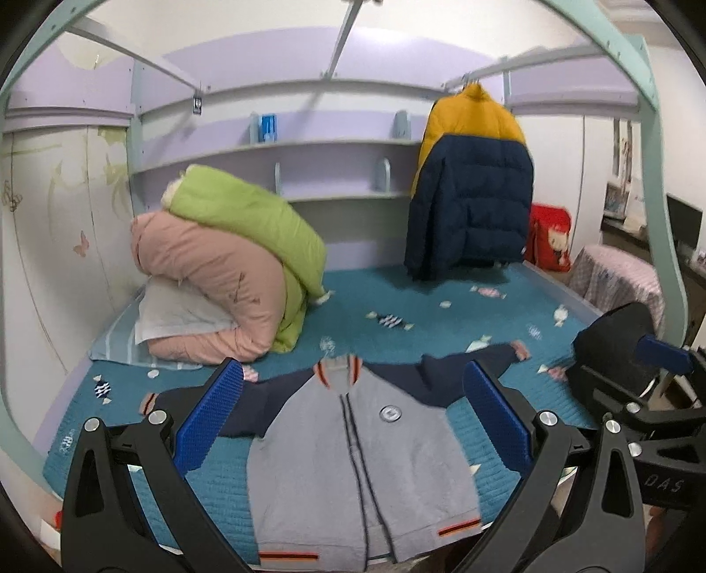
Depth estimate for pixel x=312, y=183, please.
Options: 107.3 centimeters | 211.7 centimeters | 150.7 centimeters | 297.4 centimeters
107.3 centimeters
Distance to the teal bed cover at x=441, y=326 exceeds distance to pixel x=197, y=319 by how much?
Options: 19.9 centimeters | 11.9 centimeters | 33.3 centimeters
19.9 centimeters
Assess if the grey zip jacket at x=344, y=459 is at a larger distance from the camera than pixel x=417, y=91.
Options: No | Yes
No
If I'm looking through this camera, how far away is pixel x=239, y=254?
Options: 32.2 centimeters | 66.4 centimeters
66.4 centimeters
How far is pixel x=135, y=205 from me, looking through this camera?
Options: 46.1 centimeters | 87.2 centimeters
87.2 centimeters
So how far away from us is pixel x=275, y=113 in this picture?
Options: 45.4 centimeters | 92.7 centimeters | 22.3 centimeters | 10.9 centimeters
92.7 centimeters
